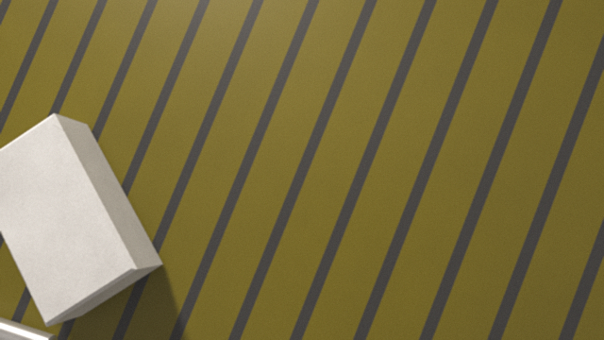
As far as I can tell, the block at (69,220) is 0.17 m from the camera.
As far as I can tell, the surface at (76,107) is 0.20 m from the camera.
As far as I can tell, the surface at (5,257) is 0.20 m from the camera.
As far as I can tell, the surface at (333,2) is 0.19 m from the camera.
